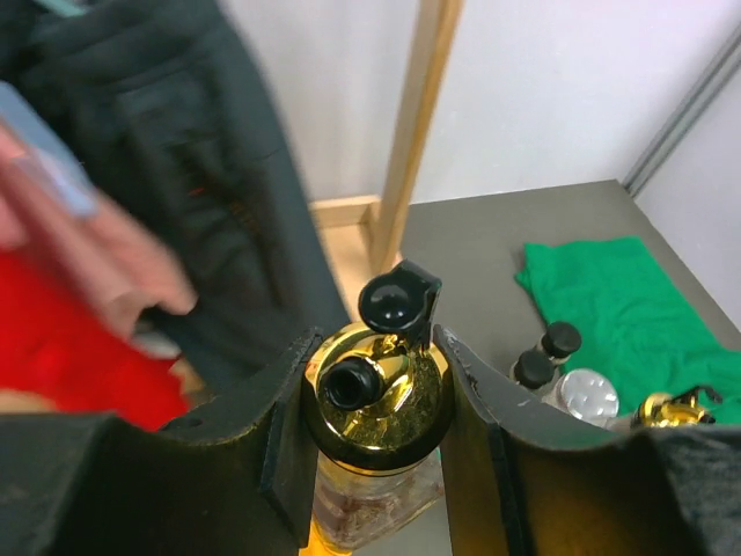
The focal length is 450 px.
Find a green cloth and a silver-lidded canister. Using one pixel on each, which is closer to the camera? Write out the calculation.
Green cloth: at (646, 341), depth ≈ 64.0 cm
Silver-lidded canister: at (582, 393), depth ≈ 43.7 cm
Depths: 43.7 < 64.0
Closer to the camera: silver-lidded canister
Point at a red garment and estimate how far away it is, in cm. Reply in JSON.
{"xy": [60, 356], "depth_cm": 22.6}
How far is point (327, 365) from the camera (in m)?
0.107
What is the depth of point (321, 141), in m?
0.626
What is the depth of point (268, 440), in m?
0.072
